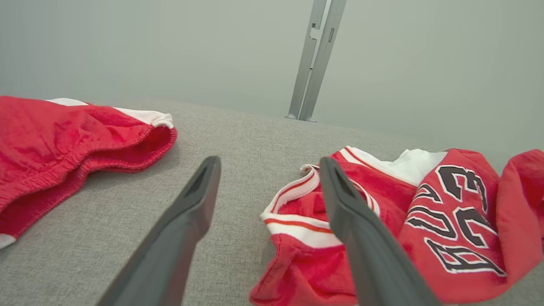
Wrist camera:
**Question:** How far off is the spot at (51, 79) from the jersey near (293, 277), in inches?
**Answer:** 35.2 in.

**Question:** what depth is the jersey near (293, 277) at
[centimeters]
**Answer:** 15.1 cm.

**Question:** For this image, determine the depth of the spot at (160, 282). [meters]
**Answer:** 0.060 m.

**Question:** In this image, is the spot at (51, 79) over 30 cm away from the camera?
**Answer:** Yes.

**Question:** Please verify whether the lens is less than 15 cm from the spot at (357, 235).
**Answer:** Yes.

